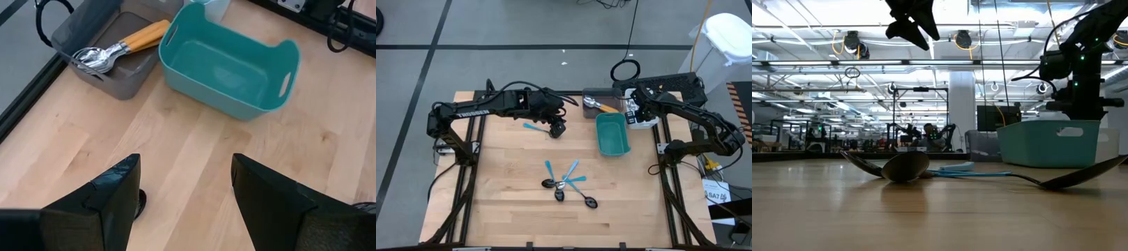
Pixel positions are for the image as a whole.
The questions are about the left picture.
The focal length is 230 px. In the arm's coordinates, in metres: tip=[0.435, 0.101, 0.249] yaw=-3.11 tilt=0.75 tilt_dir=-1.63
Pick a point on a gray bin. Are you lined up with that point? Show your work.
Gray bin: pixel (90, 28)
Spot straight below the gripper: (157, 205)
Error right in the picture ≈ -0.128 m
Error up in the picture ≈ 0.301 m
Picture right, in the arm's axes = (cos(yaw), sin(yaw)) = (cos(-3.11), sin(-3.11)) = (-1.000, -0.032)
Picture up, in the arm's axes = (-sin(yaw), cos(yaw)) = (0.032, -1.000)
Move = error right × picture right + error up × picture up = -0.128 × (-1.000, -0.032) + 0.301 × (0.032, -1.000) = (0.138, -0.297) m
Target = tip + move = (0.435, 0.101) + (0.138, -0.297) = (0.573, -0.196) m
Length of the move = √(0.138² + (-0.297)²) = 0.327 m
Lined up (within 0.02 m)? 0.327 ≥ 0.02, so no
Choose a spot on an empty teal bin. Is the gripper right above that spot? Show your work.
Empty teal bin: pixel (228, 66)
Spot straight below the gripper: (157, 205)
Error right in the picture ≈ 0.131 m
Error up in the picture ≈ 0.246 m
Picture right, in the arm's axes = (cos(yaw), sin(yaw)) = (cos(-3.11), sin(-3.11)) = (-1.000, -0.032)
Picture up, in the arm's axes = (-sin(yaw), cos(yaw)) = (0.032, -1.000)
Move = error right × picture right + error up × picture up = 0.131 × (-1.000, -0.032) + 0.246 × (0.032, -1.000) = (-0.123, -0.250) m
Target = tip + move = (0.435, 0.101) + (-0.123, -0.250) = (0.312, -0.149) m
Length of the move = √((-0.123)² + (-0.250)²) = 0.279 m
Lined up (within 0.02 m)? 0.279 ≥ 0.02, so no
